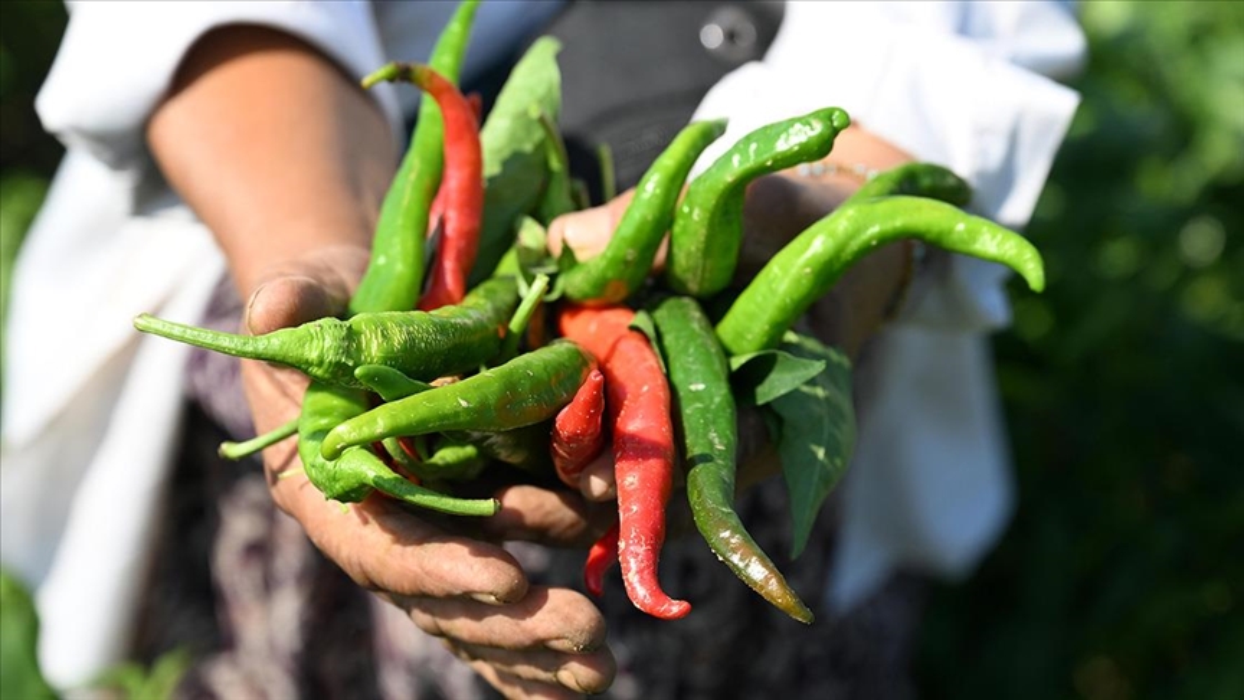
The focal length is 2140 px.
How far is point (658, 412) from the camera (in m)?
0.68
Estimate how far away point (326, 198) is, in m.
0.79
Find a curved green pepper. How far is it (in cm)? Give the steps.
Pixel: (853, 245)
Opposite edges: (717, 323), (1022, 236)
Size in the image = √((1022 − 717)² + (323 − 236)²) = 317 px
True size ≈ 10.4 cm
Distance = focal length × true size ÷ size in the image = 2140 × 10.4 ÷ 317 = 70.2 cm
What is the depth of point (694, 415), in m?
0.69
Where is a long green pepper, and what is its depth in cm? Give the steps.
Pixel: (373, 339)
Opposite edges: (137, 327), (503, 330)
Size in the image = √((503 − 137)² + (330 − 327)²) = 366 px
True size ≈ 11.1 cm
Distance = focal length × true size ÷ size in the image = 2140 × 11.1 ÷ 366 = 64.9 cm
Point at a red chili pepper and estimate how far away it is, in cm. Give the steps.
Pixel: (634, 445)
Opposite edges: (611, 307), (663, 618)
Size in the image = √((663 − 611)² + (618 − 307)²) = 315 px
True size ≈ 9.9 cm
Distance = focal length × true size ÷ size in the image = 2140 × 9.9 ÷ 315 = 67.3 cm
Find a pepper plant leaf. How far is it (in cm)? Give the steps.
Pixel: (516, 149)
Opposite edges: (475, 284), (544, 36)
Size in the image = √((544 − 475)² + (284 − 36)²) = 257 px
True size ≈ 9.4 cm
Distance = focal length × true size ÷ size in the image = 2140 × 9.4 ÷ 257 = 78.3 cm
